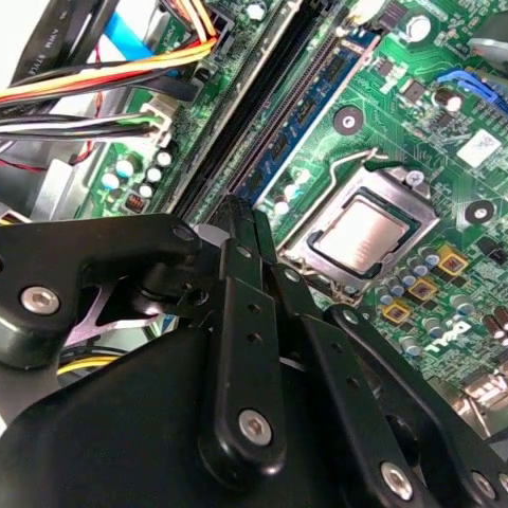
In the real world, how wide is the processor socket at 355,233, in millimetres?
56
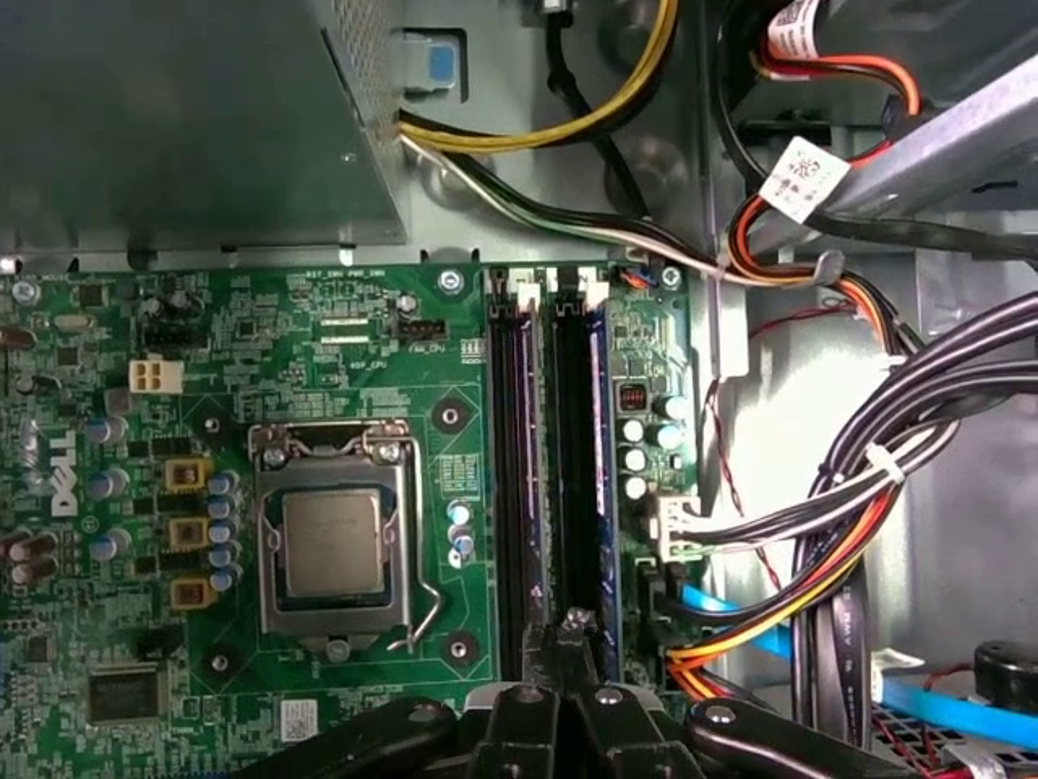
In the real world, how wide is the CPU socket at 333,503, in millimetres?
47
